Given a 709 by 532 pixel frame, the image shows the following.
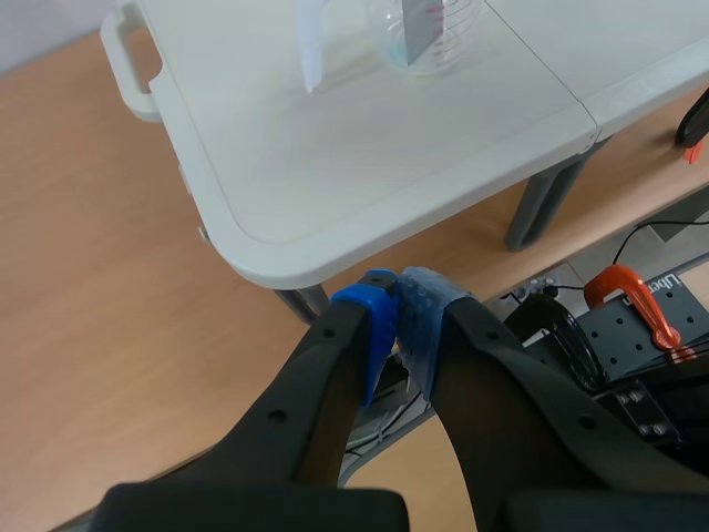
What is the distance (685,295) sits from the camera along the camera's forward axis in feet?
1.445

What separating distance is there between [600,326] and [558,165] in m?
0.197

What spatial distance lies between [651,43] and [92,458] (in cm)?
66.7

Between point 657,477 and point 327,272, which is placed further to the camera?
point 327,272

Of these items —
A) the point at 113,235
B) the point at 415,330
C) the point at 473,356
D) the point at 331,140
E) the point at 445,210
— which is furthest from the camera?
the point at 113,235

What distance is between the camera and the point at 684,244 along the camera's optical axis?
3.869 feet

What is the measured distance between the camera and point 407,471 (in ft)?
1.396

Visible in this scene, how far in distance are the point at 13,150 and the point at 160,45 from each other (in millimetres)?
468

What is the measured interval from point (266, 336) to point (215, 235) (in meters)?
0.233

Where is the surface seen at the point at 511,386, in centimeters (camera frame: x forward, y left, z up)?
(7.6, -2.7, -2.0)

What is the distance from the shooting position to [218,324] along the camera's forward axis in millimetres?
526

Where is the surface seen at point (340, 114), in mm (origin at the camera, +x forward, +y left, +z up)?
(326, 13, 120)

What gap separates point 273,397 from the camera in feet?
0.242

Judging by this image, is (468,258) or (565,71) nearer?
(565,71)

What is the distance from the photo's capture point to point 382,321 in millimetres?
116

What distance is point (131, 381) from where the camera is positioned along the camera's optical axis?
51.9 centimetres

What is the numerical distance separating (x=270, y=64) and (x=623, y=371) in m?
0.430

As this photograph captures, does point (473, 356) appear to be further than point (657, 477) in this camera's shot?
Yes

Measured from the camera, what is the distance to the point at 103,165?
0.632m

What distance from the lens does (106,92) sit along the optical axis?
2.232 ft

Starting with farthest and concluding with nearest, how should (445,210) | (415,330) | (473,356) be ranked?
(445,210)
(415,330)
(473,356)

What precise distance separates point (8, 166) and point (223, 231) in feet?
1.893

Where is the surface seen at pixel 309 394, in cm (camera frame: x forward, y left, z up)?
(7.5, 0.8, -2.0)
